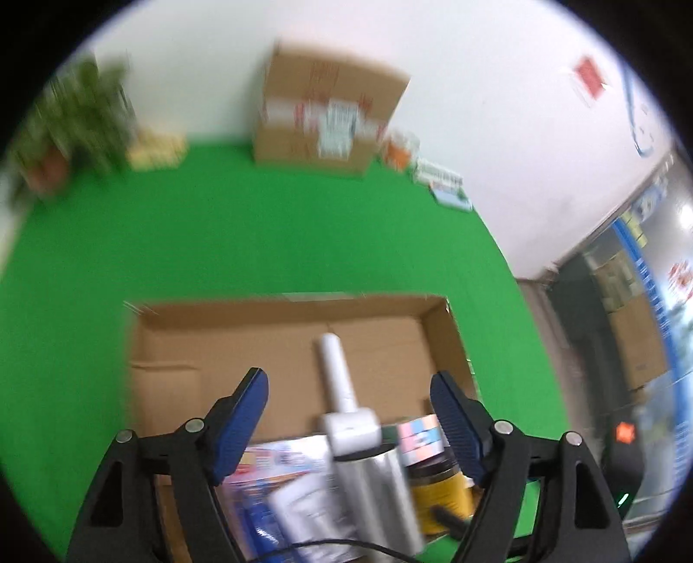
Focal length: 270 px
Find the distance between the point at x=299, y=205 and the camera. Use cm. Roughly 51.7 cm from the viewpoint.
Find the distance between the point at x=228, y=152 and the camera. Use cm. Roughly 53.4 cm from the viewpoint.
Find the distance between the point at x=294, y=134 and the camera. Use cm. Roughly 51.7 cm from the viewpoint.
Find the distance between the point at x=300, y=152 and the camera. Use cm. Roughly 56.4 cm from the viewpoint.
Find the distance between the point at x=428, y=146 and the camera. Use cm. Roughly 72.9 cm from the viewpoint.
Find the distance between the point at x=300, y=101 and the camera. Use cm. Roughly 44.6 cm from the viewpoint.
